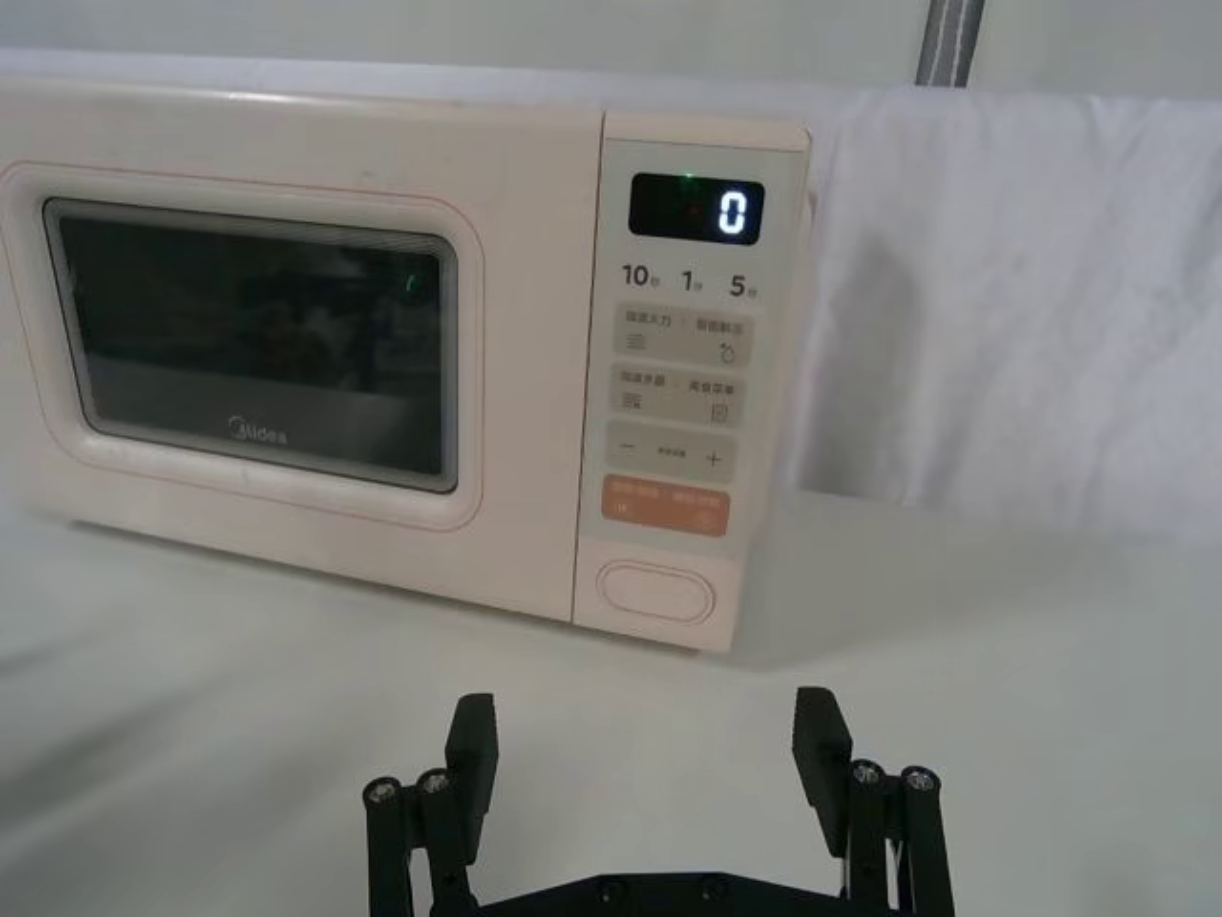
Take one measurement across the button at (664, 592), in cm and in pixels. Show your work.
True size ≈ 5.5 cm
Opposite edges: (598, 580), (713, 601)
Apparent size = √((713 - 598)² + (601 - 580)²) = 117 px
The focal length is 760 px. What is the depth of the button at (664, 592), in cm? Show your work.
Depth = focal length · true size / apparent size = 760 · 5.5 / 117 = 35.7 cm
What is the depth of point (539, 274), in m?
0.315
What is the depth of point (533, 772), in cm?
30.6
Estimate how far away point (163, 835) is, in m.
0.266
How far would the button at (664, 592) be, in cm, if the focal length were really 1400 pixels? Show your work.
Depth = focal length · true size / apparent size = 1400 · 5.5 / 117 = 65.8 cm
